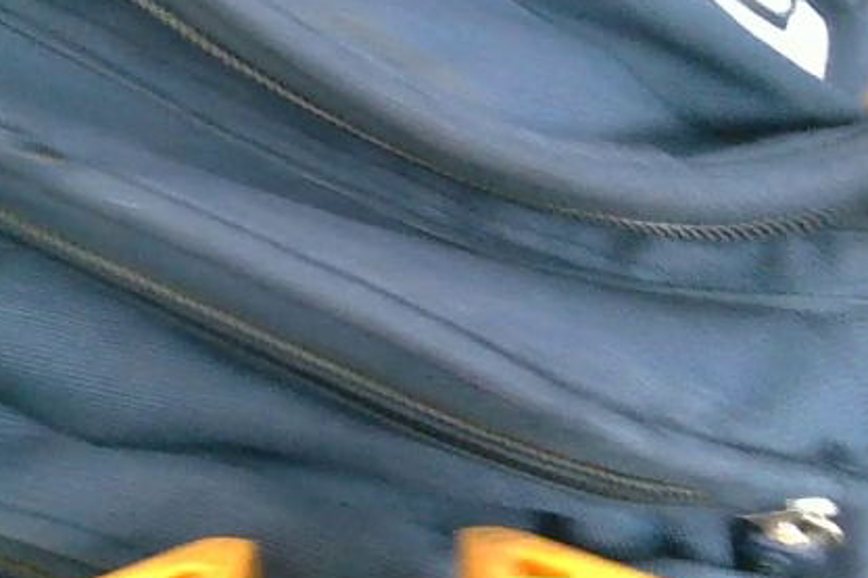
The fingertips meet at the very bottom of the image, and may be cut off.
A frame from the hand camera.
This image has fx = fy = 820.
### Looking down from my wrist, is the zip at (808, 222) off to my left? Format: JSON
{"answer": false}

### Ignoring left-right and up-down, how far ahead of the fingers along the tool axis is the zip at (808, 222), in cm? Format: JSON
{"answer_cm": 2.4}

